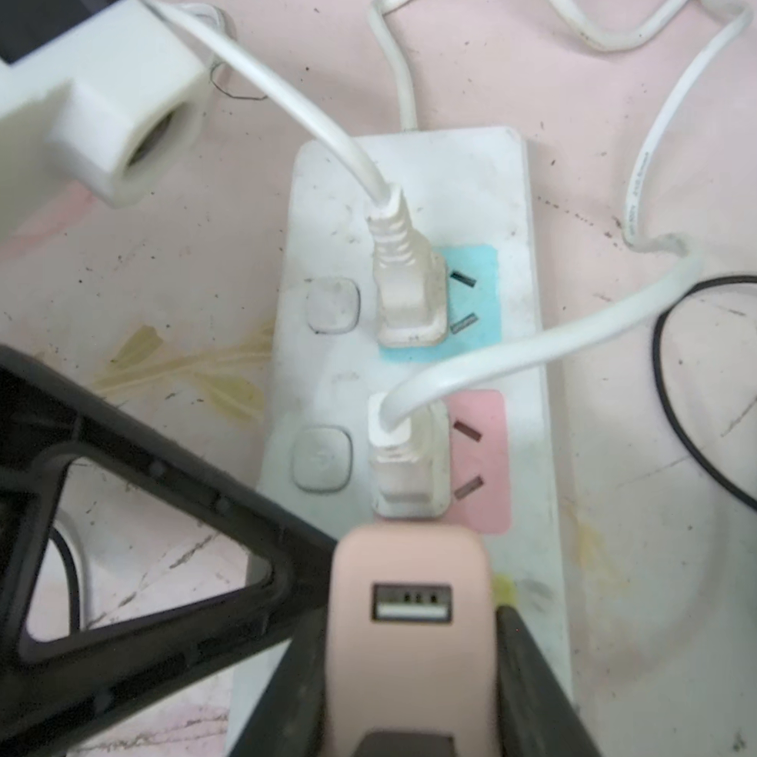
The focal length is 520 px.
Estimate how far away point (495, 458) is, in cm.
13.5
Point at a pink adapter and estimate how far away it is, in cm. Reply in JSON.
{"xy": [407, 575], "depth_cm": 8.5}
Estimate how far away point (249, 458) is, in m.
0.170
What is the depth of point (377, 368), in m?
0.152
